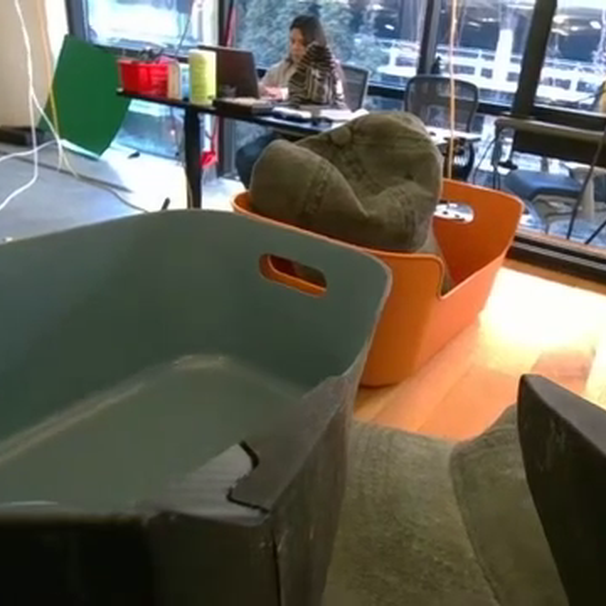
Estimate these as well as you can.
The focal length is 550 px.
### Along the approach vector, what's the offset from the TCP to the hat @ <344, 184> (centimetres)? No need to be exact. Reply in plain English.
The forward offset of the hat @ <344, 184> from the gripper's fingertips along the tool axis is 35 centimetres.

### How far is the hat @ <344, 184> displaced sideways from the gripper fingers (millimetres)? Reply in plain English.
The side-to-side move that centers the gripper on the hat @ <344, 184> is 44 millimetres to the left.

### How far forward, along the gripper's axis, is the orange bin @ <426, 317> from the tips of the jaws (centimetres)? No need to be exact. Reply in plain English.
The approach depth from the fingertips to the orange bin @ <426, 317> is about 30 centimetres.

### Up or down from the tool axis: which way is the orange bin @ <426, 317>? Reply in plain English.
In the gripper frame, pointing straight at the orange bin @ <426, 317> requires the gripper to move down.

